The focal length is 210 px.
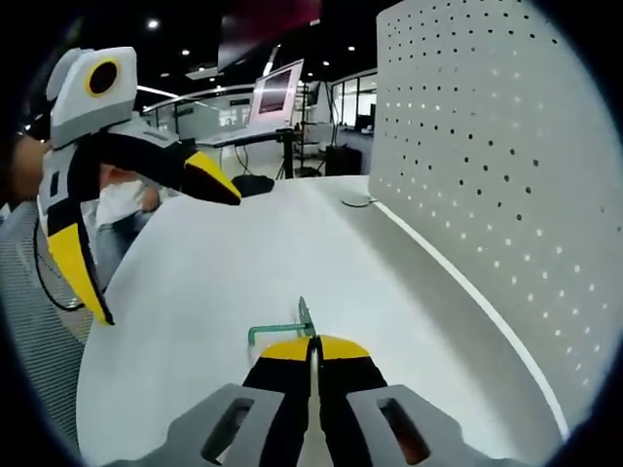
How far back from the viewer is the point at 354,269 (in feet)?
0.701

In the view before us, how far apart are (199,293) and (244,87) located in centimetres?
620.3

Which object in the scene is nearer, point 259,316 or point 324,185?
point 259,316

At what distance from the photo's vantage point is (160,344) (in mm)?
121

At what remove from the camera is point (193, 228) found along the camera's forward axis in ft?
0.916

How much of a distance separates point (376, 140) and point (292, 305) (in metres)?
0.293

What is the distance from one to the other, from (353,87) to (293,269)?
575.3 cm

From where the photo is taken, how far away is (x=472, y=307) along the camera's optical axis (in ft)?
0.517

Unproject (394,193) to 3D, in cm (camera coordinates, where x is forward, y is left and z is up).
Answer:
(29.2, -12.2, 7.3)

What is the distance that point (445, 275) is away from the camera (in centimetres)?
20.0

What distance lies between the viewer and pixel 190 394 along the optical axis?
93 mm

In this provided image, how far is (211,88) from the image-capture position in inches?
159.16

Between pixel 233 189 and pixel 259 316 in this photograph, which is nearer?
pixel 233 189

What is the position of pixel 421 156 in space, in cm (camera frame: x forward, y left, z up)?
(22.2, -13.6, 10.8)

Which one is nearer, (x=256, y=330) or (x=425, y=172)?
(x=256, y=330)

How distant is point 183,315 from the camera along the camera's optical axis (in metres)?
0.151

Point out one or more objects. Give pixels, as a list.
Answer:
- pegboard [497, 165]

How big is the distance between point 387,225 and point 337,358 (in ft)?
0.813
